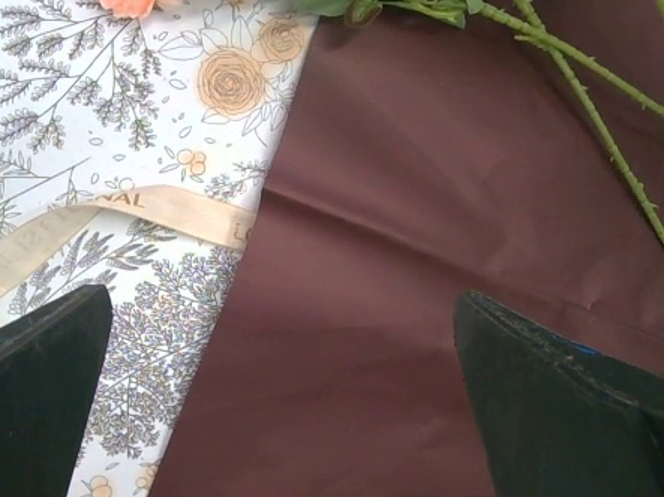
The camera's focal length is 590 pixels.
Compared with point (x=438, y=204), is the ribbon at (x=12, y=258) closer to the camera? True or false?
True.

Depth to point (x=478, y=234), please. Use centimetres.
38.0 cm.

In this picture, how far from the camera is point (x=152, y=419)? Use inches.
I'd estimate 13.0 in.

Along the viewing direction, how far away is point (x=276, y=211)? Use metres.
About 0.340 m from the camera.

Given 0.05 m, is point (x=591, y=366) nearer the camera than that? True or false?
False.

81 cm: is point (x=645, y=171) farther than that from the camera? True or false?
False.

